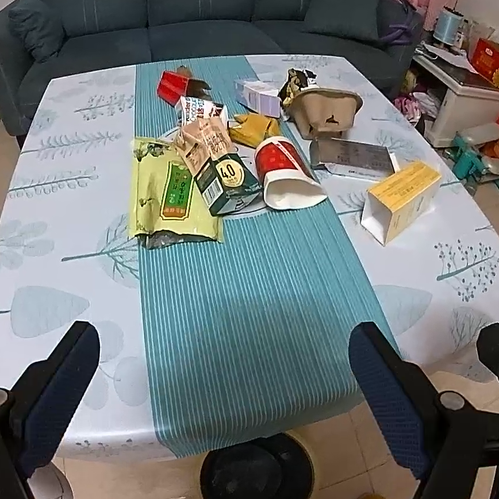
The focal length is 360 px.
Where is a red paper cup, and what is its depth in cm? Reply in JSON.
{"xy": [288, 177], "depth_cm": 35.5}
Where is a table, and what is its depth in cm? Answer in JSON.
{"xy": [49, 211], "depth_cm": 38.7}
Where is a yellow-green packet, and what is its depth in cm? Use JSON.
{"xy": [167, 200], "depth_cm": 37.7}
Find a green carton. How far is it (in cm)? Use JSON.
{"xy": [227, 183], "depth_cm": 36.6}
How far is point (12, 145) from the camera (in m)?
1.521
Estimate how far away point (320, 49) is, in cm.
139.3
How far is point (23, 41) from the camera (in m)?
1.182
